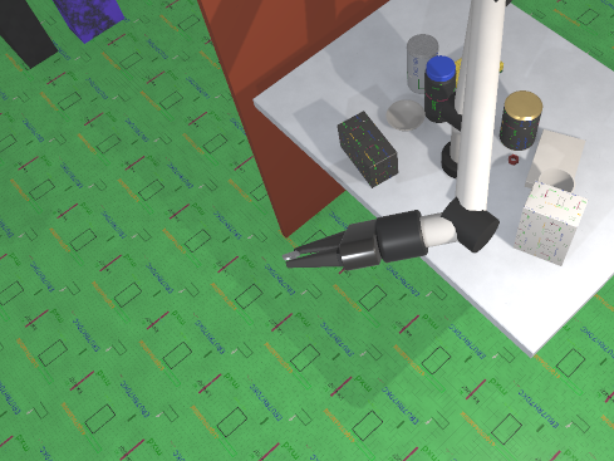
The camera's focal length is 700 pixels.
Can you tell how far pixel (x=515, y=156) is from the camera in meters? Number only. 1.40
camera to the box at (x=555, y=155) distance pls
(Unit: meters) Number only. 1.37
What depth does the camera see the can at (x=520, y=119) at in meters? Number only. 1.32
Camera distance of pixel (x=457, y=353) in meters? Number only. 1.98
